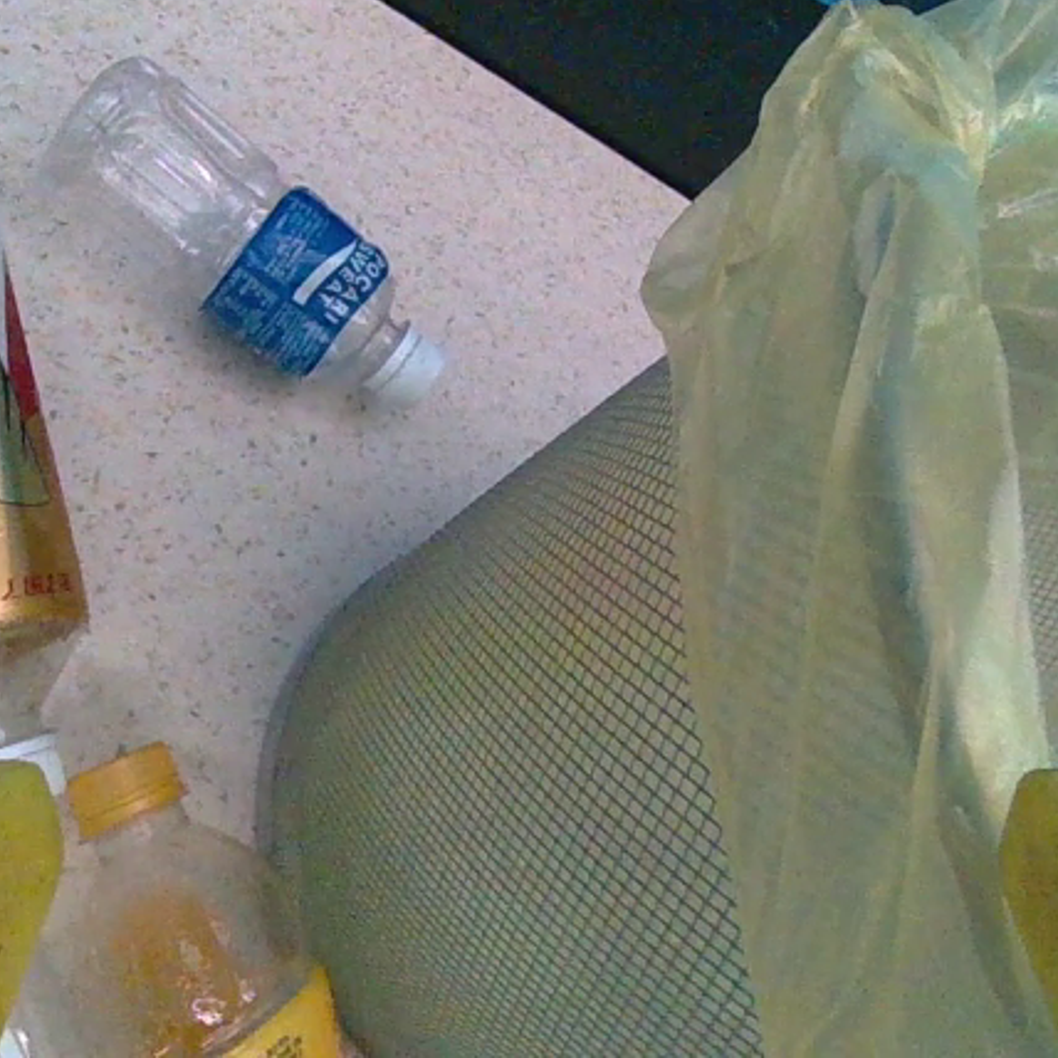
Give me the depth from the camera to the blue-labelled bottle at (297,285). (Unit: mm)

354 millimeters

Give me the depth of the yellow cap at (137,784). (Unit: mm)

274 millimeters

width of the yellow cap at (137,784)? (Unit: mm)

17 millimeters

